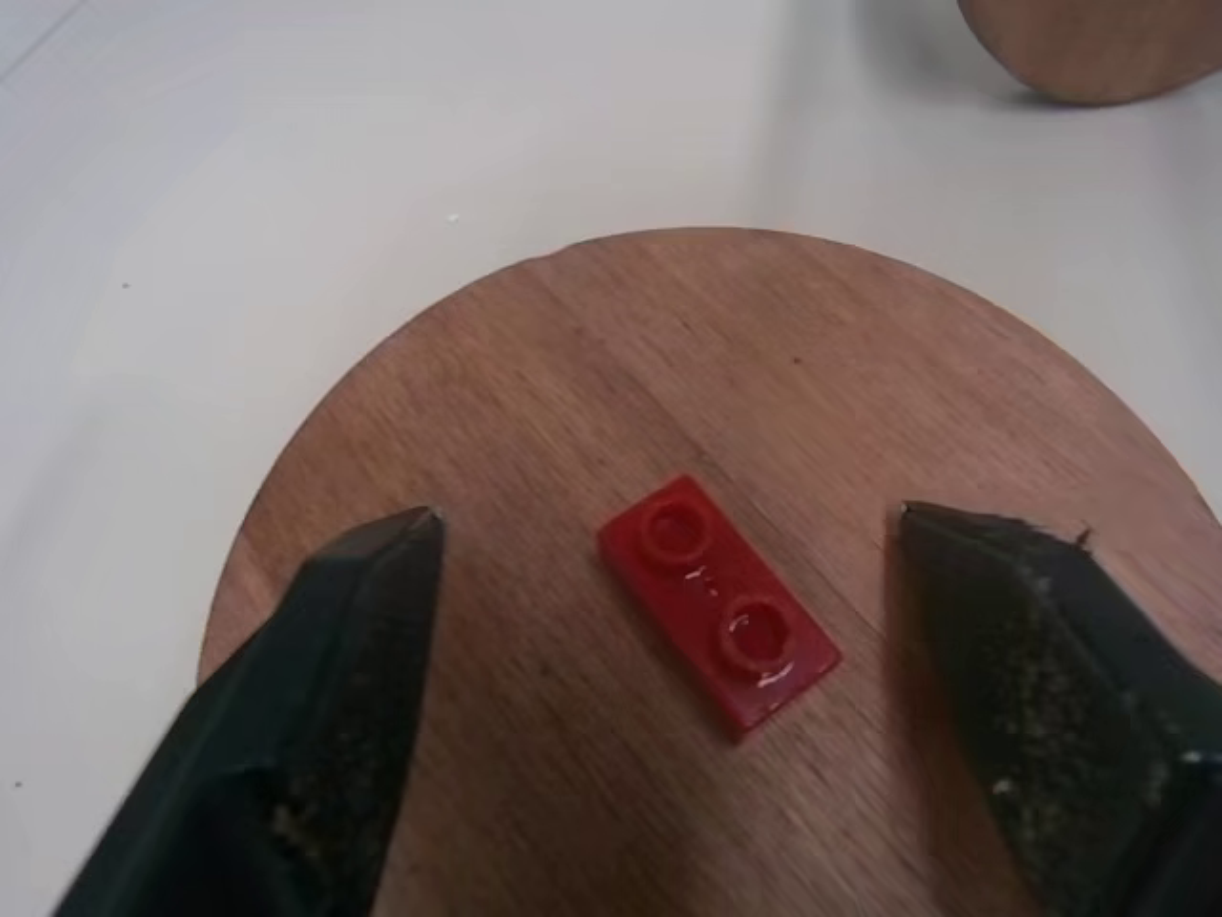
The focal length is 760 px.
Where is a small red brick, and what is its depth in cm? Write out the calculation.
Pixel: (718, 604)
Edge pixels: (642, 499), (790, 701)
Size in pixels = √((790 - 642)² + (701 - 499)²) = 250 px
True size ≈ 3.2 cm
Distance from the camera = focal length × true size / size in pixels = 760 × 3.2 / 250 = 9.7 cm
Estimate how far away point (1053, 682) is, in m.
0.068
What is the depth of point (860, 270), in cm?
12.8
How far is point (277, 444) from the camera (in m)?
0.129
